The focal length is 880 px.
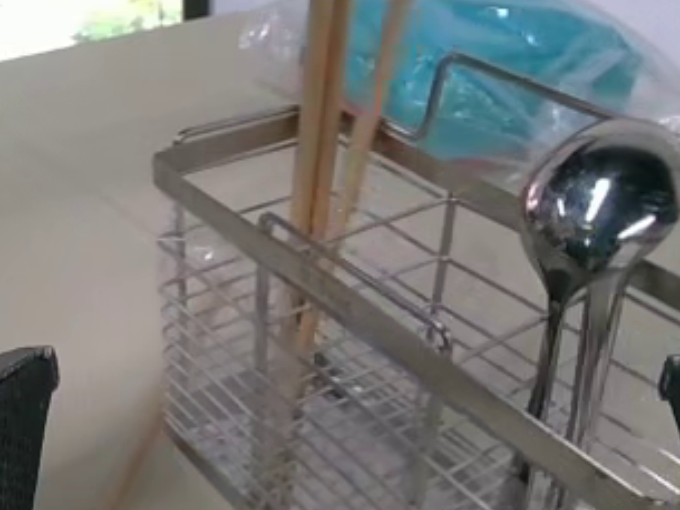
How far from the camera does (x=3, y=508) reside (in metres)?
0.080

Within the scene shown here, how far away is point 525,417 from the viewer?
196mm

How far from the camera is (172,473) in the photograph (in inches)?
14.29

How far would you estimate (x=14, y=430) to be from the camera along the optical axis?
0.278 feet

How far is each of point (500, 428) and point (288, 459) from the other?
136mm

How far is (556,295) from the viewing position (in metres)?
0.254

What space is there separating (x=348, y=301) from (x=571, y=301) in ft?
0.212

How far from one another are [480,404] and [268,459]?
0.146 m

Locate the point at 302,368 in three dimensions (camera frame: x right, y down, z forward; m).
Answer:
(-0.013, 0.039, 0.301)

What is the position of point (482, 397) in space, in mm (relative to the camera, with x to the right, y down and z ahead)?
(32, 32, 202)

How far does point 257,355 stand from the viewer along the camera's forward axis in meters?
0.285

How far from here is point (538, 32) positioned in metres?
0.679

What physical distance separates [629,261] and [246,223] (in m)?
0.107

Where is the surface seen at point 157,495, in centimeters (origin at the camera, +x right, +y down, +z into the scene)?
(-7.5, 9.9, 35.0)

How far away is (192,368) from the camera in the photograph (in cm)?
34.6

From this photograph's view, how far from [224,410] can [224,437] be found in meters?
0.013

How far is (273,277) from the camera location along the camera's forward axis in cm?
27.1
